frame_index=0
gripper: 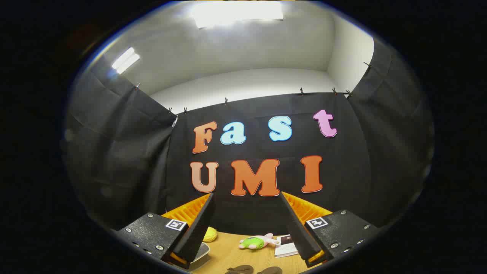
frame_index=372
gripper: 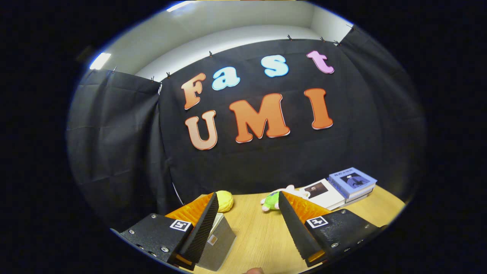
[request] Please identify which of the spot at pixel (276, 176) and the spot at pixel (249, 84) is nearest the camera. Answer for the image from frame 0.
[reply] Weighing the spot at pixel (276, 176) against the spot at pixel (249, 84) for camera distance, the nearer is the spot at pixel (276, 176).
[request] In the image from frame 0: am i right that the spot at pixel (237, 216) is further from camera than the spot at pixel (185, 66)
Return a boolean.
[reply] False
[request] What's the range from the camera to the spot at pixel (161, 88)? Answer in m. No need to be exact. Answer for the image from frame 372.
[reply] From the lens, the spot at pixel (161, 88) is about 1.1 metres away.
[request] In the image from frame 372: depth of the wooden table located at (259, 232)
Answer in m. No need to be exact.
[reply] The z-distance from the camera to the wooden table located at (259, 232) is 0.4 metres.
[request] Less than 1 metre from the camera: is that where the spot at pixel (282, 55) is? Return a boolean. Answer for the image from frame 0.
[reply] False
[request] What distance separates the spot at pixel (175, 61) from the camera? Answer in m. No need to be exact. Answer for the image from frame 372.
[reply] The distance between the lens and the spot at pixel (175, 61) is 1.4 metres.
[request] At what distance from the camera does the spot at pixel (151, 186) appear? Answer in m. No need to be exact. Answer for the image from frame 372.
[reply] The camera sees the spot at pixel (151, 186) at a depth of 0.7 metres.
